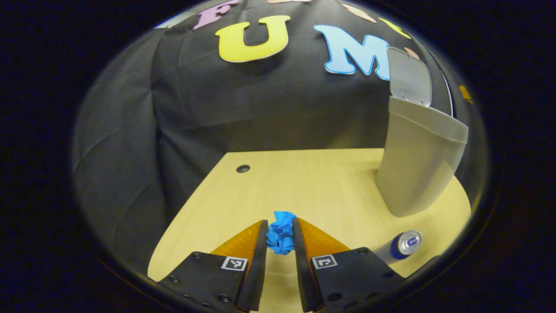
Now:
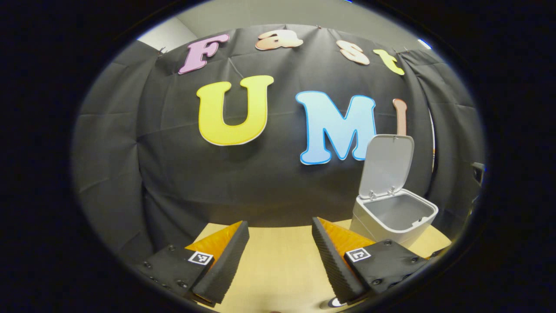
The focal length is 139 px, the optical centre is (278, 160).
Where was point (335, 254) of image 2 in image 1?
on the gripper
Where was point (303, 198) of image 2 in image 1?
[329, 113]
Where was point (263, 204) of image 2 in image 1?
[288, 119]
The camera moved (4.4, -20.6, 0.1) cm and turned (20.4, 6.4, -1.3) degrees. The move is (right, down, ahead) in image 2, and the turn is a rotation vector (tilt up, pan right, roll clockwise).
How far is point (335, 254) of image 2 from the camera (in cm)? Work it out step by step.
Match in image 1: it moves with the camera, so can't triangulate
Depth ≈ 6.6 cm
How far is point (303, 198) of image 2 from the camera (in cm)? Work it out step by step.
Match in image 1: (329, 113)
Lens distortion: too large to triangulate
Depth ≈ 58.7 cm
